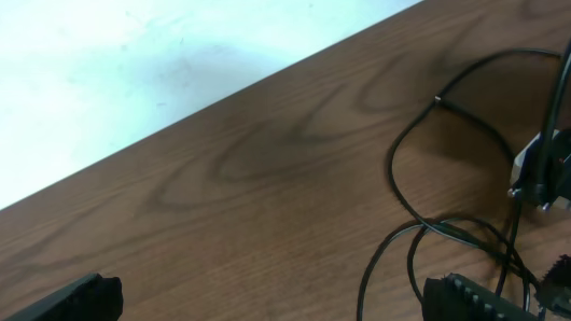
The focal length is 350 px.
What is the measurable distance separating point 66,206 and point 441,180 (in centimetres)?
47.5

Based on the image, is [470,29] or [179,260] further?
[470,29]

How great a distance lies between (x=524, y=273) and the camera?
0.333 m

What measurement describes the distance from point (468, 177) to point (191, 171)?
0.325 m

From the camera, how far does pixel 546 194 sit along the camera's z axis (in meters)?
0.219

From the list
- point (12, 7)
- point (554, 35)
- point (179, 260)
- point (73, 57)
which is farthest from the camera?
point (554, 35)

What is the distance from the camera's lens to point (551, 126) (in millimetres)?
223

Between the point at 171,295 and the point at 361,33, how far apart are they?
41.4 cm

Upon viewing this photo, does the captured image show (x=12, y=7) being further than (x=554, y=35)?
No

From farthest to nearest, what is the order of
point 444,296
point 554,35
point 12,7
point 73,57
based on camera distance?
point 554,35 → point 73,57 → point 12,7 → point 444,296

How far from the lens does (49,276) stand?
42.3 centimetres

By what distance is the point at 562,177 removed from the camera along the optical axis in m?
0.209

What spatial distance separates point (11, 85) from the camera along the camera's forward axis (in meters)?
0.341

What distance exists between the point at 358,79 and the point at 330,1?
10.0cm

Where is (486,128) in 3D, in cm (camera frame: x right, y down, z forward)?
(22.5, -3.6, 39.9)

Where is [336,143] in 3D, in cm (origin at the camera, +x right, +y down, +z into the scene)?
(6.1, -2.0, 42.7)

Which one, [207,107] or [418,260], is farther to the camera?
[207,107]

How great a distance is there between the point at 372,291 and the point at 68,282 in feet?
1.184

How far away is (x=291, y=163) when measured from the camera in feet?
1.400

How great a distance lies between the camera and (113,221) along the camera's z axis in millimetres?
438

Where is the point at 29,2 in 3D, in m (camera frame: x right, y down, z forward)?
(-0.216, -0.133, 0.289)

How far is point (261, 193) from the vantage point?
1.370 feet

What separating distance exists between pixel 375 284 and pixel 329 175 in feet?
0.427
